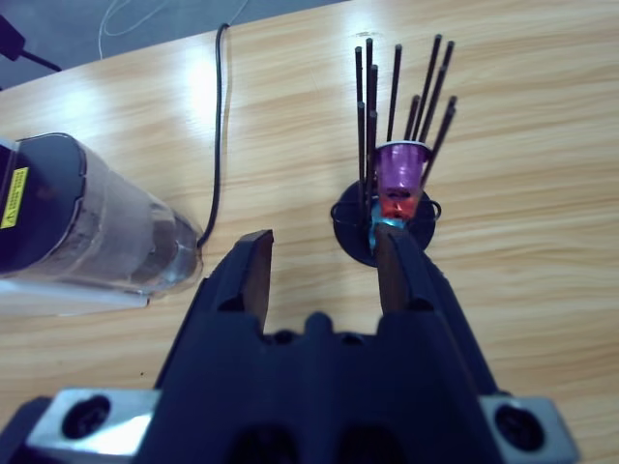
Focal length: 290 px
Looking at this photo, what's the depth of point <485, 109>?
0.347 metres.
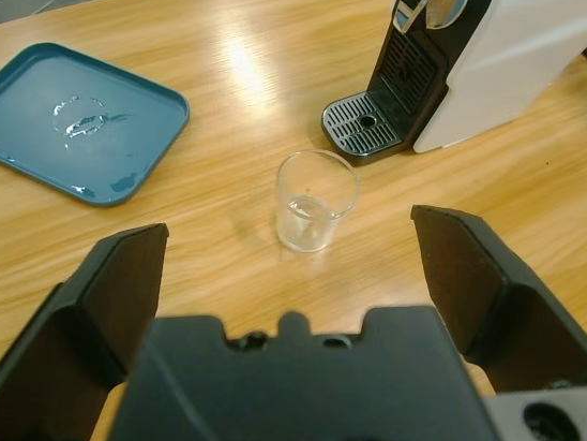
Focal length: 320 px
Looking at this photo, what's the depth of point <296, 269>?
0.324 metres.
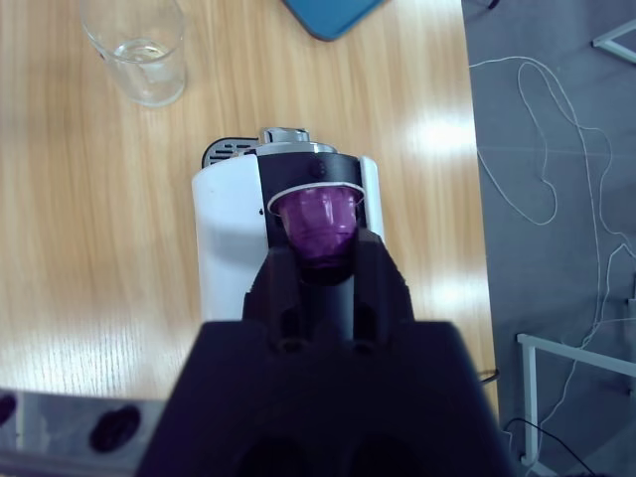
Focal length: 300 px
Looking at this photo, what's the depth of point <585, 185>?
1.843 metres.
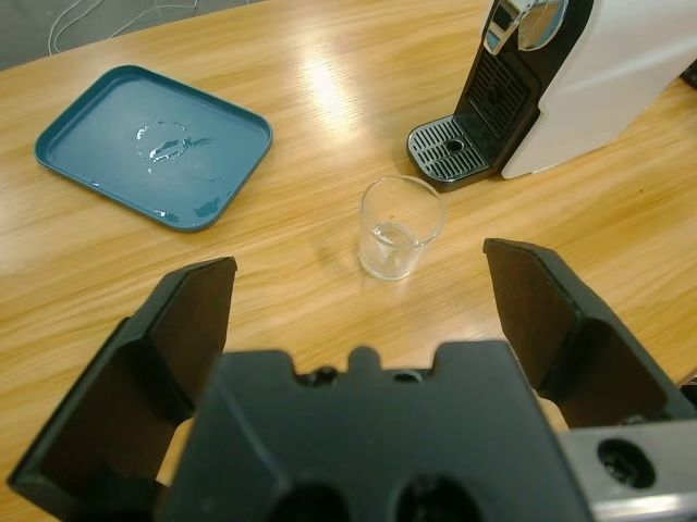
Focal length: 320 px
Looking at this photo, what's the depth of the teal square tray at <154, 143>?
0.374 metres.
